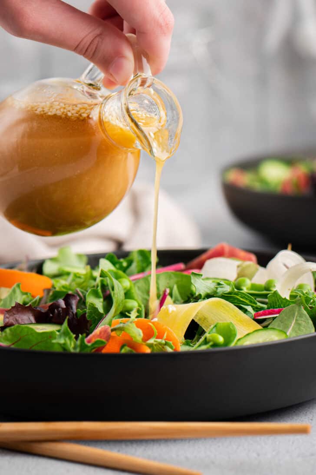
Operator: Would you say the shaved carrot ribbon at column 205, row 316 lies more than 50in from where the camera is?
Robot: Nope
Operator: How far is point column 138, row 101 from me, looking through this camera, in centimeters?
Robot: The camera is separated from point column 138, row 101 by 66.3cm.
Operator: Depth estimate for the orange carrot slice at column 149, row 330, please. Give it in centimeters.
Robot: The orange carrot slice at column 149, row 330 sits 64.9cm from the camera.
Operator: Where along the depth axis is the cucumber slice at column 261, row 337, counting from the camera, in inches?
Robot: In this image, the depth of the cucumber slice at column 261, row 337 is roughly 25.4in.
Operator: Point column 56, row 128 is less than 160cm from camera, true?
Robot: Yep
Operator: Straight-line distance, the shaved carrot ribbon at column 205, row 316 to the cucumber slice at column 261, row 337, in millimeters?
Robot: Going straight from the shaved carrot ribbon at column 205, row 316 to the cucumber slice at column 261, row 337 covers 49mm.
